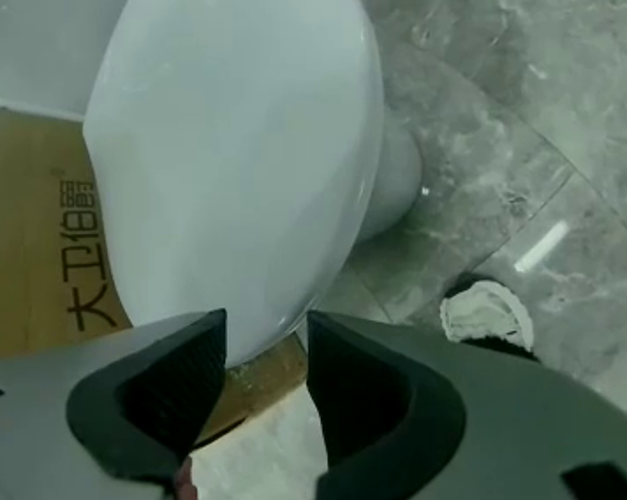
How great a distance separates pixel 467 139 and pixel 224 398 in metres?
0.59

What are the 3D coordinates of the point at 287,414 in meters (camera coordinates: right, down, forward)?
(-0.054, 0.433, 0.670)

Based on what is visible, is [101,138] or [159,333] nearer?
[159,333]

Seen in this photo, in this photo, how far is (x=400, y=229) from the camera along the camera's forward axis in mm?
481

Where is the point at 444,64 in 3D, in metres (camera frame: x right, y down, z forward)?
(0.257, -0.323, 0.398)

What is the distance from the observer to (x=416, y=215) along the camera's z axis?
46.3cm

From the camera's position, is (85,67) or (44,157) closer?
(85,67)

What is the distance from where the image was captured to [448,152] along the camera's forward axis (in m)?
0.42

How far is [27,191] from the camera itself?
32.8 centimetres

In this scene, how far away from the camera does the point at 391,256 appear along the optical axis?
0.49 meters

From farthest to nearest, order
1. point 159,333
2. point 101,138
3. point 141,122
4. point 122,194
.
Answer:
point 101,138 > point 122,194 > point 141,122 > point 159,333

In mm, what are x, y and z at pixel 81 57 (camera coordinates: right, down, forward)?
(-338, -271, 229)

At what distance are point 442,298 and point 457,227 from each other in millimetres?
119

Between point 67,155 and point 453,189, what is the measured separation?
0.82 meters

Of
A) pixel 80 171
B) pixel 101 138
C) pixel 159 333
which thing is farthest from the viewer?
pixel 80 171

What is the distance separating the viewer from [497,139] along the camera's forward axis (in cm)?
37.4

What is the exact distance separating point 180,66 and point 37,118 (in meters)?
0.67

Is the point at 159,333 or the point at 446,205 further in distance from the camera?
the point at 446,205

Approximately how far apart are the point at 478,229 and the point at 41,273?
2.324 ft

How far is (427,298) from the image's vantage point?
46.5 centimetres

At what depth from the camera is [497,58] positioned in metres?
0.35

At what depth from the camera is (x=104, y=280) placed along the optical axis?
0.38 meters

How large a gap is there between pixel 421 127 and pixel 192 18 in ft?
1.38
